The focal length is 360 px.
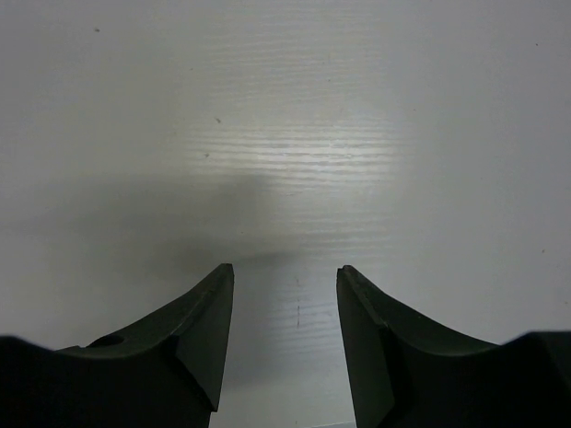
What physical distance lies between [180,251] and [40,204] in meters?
0.076

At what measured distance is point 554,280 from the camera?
0.230 m

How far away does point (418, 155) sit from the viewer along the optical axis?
0.699ft

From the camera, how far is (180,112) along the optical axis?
0.645 ft

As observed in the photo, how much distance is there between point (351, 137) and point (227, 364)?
0.150m

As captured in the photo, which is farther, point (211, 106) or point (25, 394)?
point (211, 106)

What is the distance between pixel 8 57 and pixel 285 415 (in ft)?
0.814

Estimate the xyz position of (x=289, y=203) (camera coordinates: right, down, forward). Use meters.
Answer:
(0.002, -0.006, 0.207)

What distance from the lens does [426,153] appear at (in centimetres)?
21.3

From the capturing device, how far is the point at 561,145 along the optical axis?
223 millimetres

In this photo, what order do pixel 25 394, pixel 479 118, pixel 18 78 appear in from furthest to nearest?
1. pixel 479 118
2. pixel 18 78
3. pixel 25 394

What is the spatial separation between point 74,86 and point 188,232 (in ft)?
0.315

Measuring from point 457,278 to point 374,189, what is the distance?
78 mm

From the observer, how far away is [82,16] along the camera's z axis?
18.8 centimetres

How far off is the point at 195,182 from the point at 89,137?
6.0 cm

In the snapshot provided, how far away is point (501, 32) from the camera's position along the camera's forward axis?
0.213 m

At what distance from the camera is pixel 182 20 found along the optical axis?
0.193 meters

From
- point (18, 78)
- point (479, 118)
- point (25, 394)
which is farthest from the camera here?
point (479, 118)

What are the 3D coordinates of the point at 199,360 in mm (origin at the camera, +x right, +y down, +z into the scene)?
(-21, 36, 89)

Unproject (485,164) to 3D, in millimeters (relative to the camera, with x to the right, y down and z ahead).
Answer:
(122, -30, 218)

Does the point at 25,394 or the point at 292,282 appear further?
the point at 292,282

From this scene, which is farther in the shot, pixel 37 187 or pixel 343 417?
pixel 343 417

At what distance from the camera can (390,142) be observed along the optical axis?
0.691 ft
